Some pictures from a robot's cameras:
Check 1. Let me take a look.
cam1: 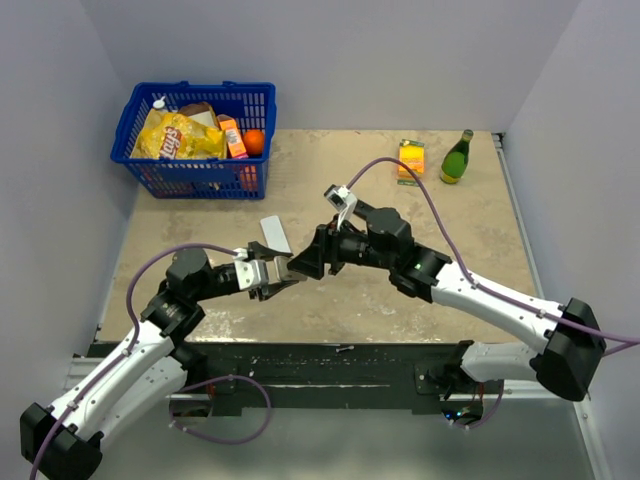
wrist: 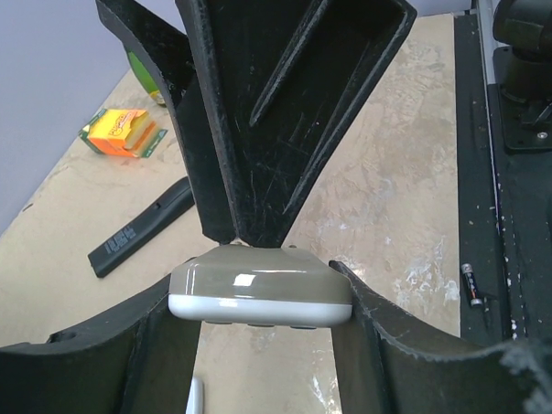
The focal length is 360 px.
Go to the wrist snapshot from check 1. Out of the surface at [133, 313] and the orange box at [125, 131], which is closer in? the surface at [133, 313]
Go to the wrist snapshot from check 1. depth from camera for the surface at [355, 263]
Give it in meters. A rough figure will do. 0.38 metres
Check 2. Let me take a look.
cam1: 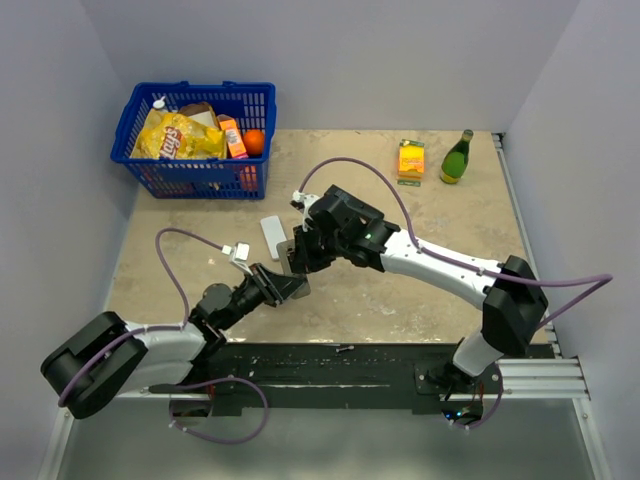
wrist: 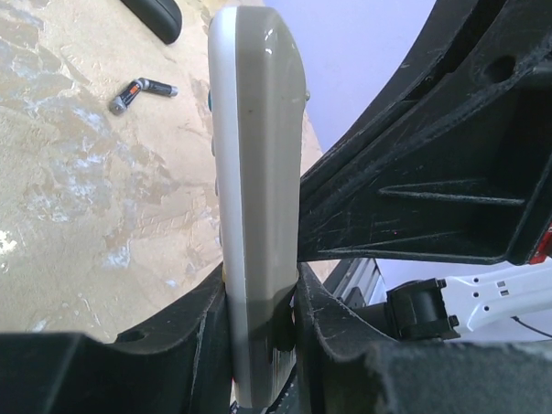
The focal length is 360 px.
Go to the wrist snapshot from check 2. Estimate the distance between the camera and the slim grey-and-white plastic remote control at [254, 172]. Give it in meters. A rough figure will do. 0.08 metres
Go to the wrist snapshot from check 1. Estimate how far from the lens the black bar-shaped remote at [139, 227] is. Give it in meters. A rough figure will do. 0.49 metres
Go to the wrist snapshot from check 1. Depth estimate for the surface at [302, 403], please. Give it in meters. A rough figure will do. 0.31 metres
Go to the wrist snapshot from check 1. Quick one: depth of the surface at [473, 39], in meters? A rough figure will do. 0.54 metres
